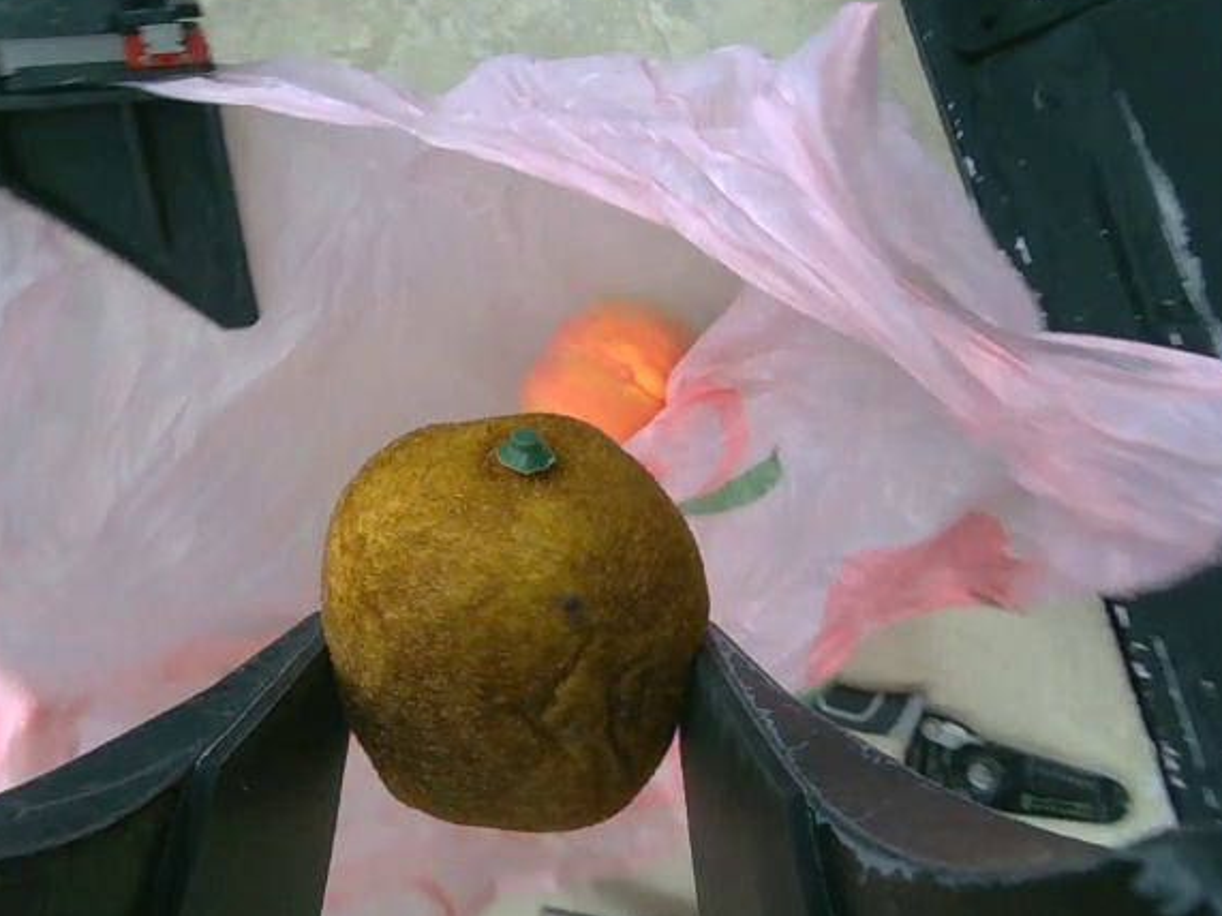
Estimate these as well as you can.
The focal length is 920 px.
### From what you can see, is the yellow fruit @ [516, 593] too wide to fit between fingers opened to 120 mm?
No

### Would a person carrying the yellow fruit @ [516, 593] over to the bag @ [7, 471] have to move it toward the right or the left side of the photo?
Left

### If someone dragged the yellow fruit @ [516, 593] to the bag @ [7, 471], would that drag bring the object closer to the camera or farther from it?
Farther

